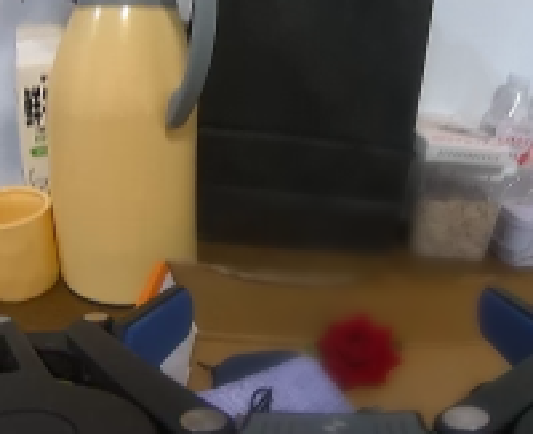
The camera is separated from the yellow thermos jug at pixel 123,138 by 33 centimeters.
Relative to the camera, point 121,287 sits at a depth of 38 centimeters.
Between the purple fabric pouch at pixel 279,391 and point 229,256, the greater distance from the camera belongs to point 229,256.
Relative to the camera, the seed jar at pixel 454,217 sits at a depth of 48 centimeters.
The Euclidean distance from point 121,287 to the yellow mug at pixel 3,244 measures 11 centimeters.
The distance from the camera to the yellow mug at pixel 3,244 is 34 centimeters.
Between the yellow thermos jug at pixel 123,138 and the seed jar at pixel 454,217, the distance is 36 centimeters.
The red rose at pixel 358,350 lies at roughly 31 centimeters from the camera.
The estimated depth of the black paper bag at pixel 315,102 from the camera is 46 centimeters.
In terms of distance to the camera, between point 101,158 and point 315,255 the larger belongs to point 315,255.
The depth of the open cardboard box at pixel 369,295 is 33 centimeters.
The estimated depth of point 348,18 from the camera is 42 centimeters.
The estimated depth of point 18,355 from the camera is 8 centimeters.
